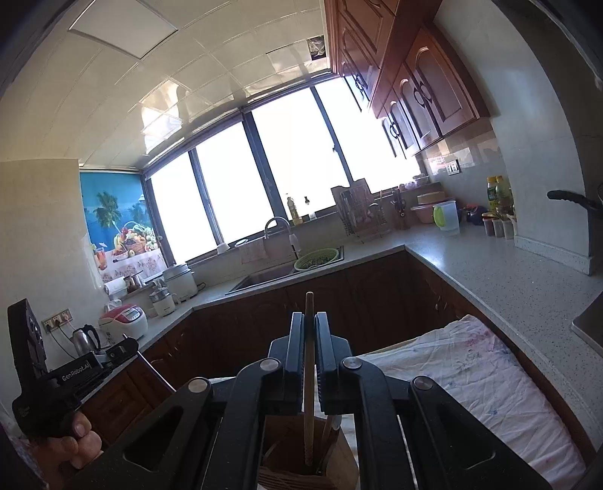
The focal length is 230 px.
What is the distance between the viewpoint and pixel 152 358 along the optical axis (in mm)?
992

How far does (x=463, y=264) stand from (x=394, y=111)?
1101 millimetres

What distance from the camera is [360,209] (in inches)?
59.49

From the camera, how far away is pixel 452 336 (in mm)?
439

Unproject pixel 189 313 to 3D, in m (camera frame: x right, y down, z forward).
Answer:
(-0.803, 0.372, 1.423)

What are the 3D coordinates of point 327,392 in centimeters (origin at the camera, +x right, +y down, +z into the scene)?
(0.7, 4.5, 6.9)

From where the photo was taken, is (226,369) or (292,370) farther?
(226,369)

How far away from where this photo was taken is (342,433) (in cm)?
21.3

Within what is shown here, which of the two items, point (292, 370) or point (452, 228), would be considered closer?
point (292, 370)

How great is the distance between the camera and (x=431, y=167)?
1.585 m

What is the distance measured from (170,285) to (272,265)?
88.9 centimetres

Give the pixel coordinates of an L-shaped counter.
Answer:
(508, 279)

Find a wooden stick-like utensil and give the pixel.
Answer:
(309, 377)

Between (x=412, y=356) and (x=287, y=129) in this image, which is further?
(x=287, y=129)

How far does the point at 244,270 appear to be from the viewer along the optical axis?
194.0cm

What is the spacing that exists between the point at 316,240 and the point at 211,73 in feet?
4.955

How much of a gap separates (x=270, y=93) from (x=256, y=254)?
58.78 inches

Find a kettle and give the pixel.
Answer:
[85, 341]

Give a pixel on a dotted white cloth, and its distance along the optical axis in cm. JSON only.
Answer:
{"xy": [482, 381], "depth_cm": 28.5}

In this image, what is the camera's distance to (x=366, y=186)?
156.0 centimetres

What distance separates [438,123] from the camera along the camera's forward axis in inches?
29.75
